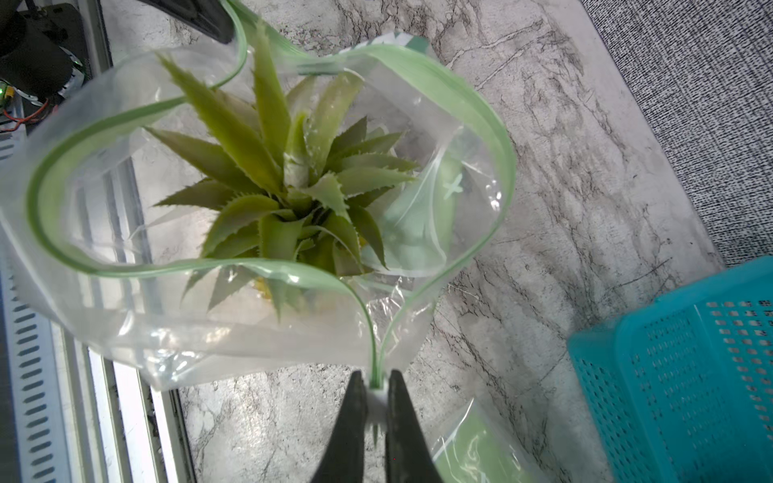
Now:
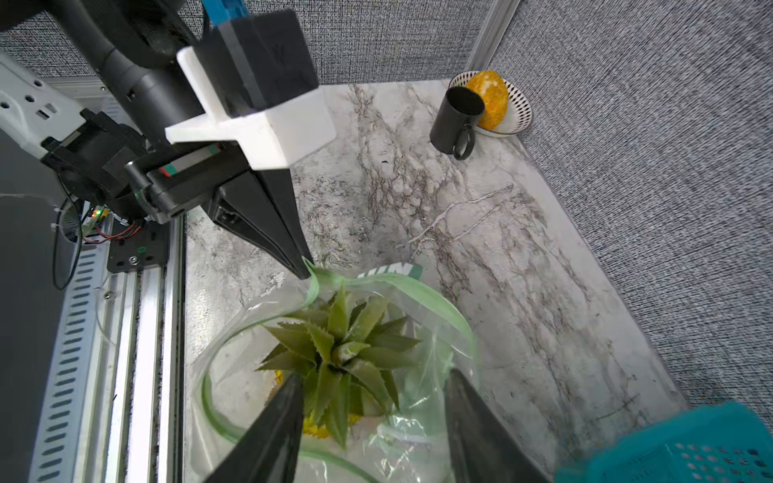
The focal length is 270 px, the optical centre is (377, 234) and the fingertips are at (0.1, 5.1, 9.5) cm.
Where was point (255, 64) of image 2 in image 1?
out of view
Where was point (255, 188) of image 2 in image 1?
out of view
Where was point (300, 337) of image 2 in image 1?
[220, 159]
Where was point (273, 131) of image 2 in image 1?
out of view
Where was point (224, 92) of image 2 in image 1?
out of view
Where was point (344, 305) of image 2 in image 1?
[276, 81]
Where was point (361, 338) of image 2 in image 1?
[321, 157]
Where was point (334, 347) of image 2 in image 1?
[277, 173]
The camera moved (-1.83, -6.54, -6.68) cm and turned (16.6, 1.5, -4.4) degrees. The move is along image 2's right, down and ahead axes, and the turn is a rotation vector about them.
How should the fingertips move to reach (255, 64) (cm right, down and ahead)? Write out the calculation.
Match in image 1: out of view, so can't triangulate
Depth by eye ≈ 9.2 cm
Right of the camera ≈ -4.1 cm
Down from the camera ≈ -5.4 cm
Offset = (right, down, depth) − fingertips = (-4.1, -5.4, 9.2) − (0.1, 5.1, 9.5) = (-4.2, -10.5, -0.3) cm
Between the fingers? no
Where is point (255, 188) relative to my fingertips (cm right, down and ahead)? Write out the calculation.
Match in image 1: out of view, so can't triangulate
Depth by eye ≈ 16.6 cm
Right of the camera ≈ -7.5 cm
Down from the camera ≈ -2.6 cm
Offset = (right, down, depth) − fingertips = (-7.5, -2.6, 16.6) − (0.1, 5.1, 9.5) = (-7.6, -7.7, 7.1) cm
Between the fingers? no
